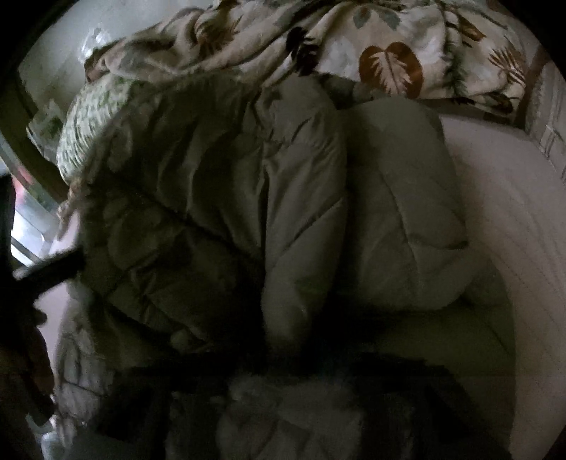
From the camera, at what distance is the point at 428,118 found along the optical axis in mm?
101

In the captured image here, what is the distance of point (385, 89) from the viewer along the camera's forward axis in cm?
22.3

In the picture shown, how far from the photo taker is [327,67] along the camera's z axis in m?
0.225

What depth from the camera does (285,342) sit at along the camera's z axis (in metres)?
0.084

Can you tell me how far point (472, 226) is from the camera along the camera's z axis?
0.136 metres

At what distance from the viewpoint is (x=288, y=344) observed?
84 millimetres

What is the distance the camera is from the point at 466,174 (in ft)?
0.533

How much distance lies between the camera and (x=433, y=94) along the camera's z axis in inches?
7.73

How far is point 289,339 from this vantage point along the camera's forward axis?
0.274ft
